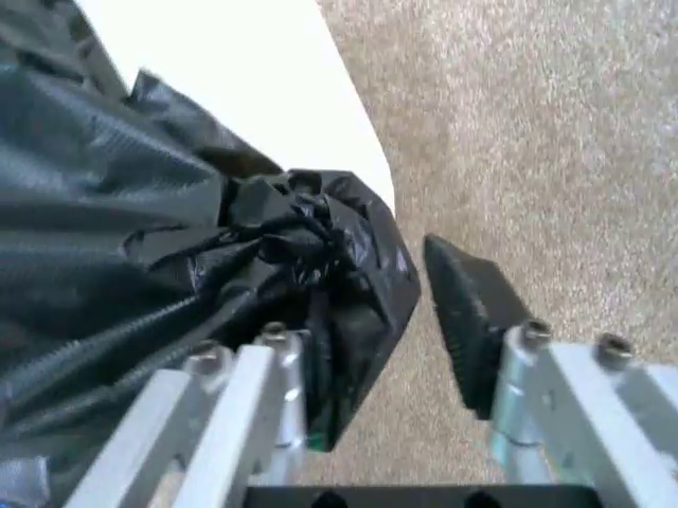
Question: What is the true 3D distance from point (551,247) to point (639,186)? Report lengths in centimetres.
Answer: 6.9

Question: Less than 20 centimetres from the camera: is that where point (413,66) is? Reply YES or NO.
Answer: NO

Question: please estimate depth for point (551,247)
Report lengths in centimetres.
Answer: 28.3

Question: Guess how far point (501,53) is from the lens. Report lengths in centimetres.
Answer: 31.9

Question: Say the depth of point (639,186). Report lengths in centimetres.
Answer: 26.2

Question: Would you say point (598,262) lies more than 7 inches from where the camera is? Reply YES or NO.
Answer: YES

